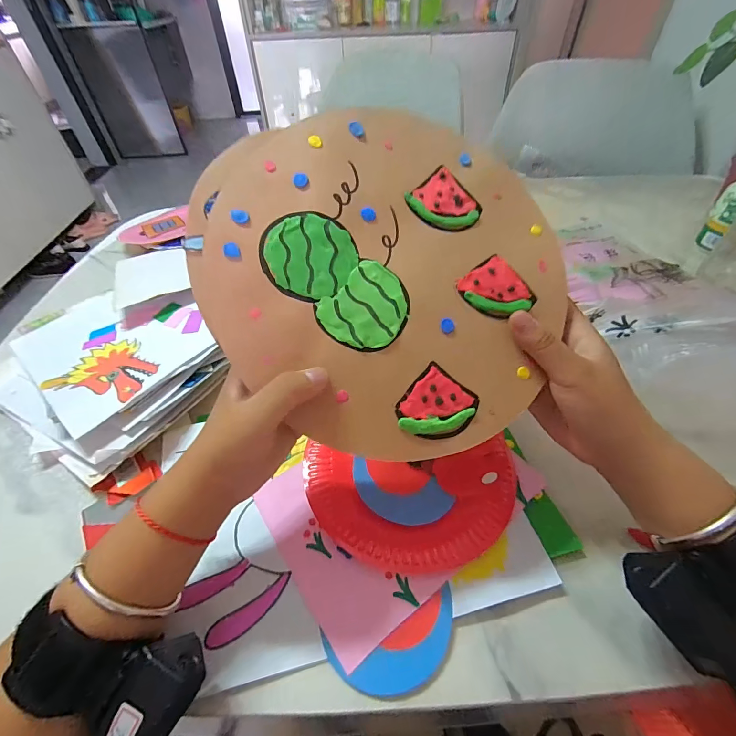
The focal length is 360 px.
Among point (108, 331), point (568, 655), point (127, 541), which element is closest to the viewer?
point (127, 541)

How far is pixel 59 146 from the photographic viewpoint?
2.012 m

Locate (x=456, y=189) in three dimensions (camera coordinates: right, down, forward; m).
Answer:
(0.064, -0.129, 0.260)

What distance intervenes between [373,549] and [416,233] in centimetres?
23.0

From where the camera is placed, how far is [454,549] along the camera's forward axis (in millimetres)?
263

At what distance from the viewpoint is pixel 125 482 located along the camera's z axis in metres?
0.320

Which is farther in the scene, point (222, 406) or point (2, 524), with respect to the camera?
point (2, 524)

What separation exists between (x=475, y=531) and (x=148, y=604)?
0.221 metres

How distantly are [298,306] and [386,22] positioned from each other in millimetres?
2363

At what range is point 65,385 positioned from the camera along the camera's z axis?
36.0cm

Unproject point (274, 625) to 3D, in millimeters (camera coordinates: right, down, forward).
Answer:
(-65, 178, 247)

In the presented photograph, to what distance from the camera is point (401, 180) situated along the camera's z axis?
251 mm

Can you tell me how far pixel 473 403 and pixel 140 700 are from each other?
0.240m

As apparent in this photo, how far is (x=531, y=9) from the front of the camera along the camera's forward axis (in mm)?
1615

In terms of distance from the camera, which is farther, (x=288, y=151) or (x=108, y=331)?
(x=108, y=331)

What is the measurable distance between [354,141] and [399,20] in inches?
90.09

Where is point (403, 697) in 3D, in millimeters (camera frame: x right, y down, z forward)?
(22, 206, 224)

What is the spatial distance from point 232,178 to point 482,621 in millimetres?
340

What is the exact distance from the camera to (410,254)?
24.5cm

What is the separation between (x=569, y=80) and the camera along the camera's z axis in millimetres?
973

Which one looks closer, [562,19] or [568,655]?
[568,655]

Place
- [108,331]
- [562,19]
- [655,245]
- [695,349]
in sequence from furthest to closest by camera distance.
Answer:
[562,19]
[655,245]
[108,331]
[695,349]

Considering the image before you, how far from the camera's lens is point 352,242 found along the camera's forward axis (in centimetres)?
23.6
